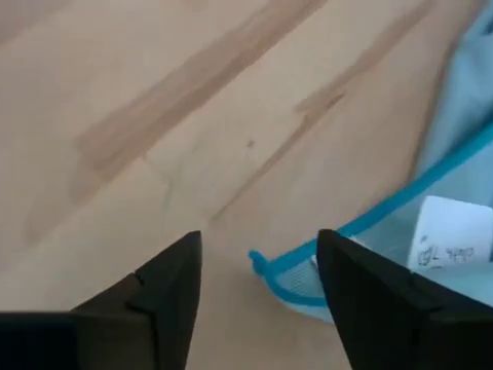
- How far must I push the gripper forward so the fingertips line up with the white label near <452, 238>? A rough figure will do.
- 4 cm
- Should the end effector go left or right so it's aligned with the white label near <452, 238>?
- right
